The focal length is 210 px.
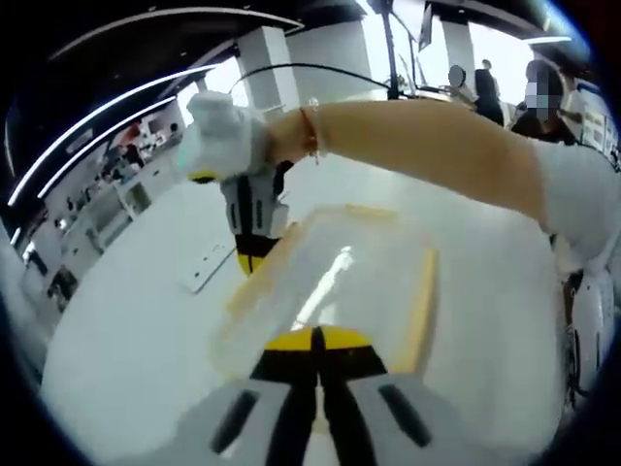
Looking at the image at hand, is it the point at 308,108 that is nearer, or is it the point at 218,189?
the point at 308,108

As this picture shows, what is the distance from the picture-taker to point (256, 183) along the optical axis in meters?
0.182

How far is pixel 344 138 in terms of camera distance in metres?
0.179

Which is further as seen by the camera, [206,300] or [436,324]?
[206,300]

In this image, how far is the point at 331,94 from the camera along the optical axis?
4066mm

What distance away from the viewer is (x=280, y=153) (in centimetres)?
18.0

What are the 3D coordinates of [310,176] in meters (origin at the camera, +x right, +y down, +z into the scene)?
(-0.008, -0.139, 0.485)

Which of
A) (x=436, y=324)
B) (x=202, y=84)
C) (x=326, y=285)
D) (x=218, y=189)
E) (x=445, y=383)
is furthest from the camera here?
(x=202, y=84)

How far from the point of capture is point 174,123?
3.219 metres

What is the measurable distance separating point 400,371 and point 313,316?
4.45 inches

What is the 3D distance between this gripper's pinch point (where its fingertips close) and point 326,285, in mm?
124

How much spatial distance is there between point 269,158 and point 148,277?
370mm

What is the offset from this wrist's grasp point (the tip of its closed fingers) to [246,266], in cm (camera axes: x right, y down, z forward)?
(-7.0, -1.5, 8.6)

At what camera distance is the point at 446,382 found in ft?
0.410

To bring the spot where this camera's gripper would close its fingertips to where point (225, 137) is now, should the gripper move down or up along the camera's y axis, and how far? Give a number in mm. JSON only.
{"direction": "up", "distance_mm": 122}

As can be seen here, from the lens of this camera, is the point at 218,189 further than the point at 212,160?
Yes

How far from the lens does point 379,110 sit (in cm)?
15.5

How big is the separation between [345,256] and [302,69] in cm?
535.1

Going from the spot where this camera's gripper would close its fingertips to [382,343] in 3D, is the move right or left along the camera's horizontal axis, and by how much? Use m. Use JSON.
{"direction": "right", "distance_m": 0.072}

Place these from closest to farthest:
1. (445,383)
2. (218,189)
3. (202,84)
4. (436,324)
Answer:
(445,383) < (436,324) < (218,189) < (202,84)

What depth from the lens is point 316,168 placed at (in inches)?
20.31

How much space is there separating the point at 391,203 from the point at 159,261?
48.6 cm

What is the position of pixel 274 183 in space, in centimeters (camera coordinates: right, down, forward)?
(-3.6, -4.5, 17.6)

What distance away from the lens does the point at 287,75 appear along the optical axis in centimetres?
360.9

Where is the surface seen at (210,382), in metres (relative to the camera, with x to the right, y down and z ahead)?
(-0.118, 0.170, 0.163)

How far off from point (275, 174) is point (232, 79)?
5.869 metres

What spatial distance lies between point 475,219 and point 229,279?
419 mm
